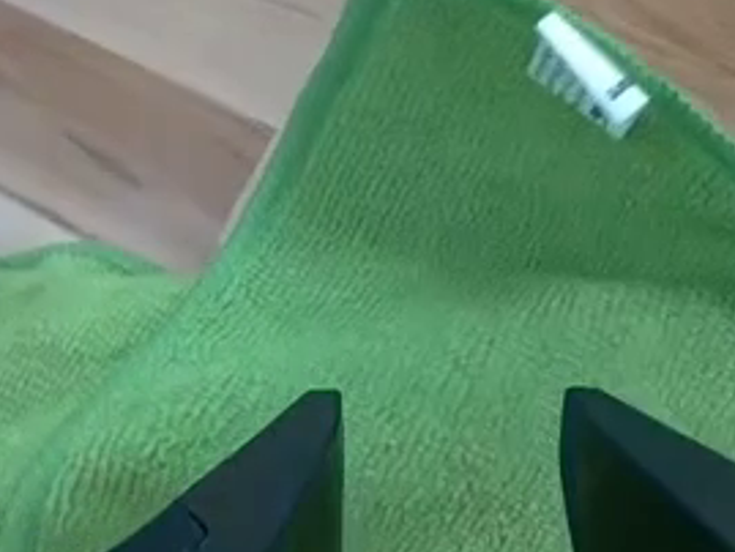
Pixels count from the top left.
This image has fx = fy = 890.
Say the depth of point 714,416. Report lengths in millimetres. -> 153
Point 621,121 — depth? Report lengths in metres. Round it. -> 0.14
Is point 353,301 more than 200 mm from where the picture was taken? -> no
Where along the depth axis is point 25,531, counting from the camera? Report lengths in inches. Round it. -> 6
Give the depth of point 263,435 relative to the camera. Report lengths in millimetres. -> 90
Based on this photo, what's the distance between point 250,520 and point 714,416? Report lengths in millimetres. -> 108
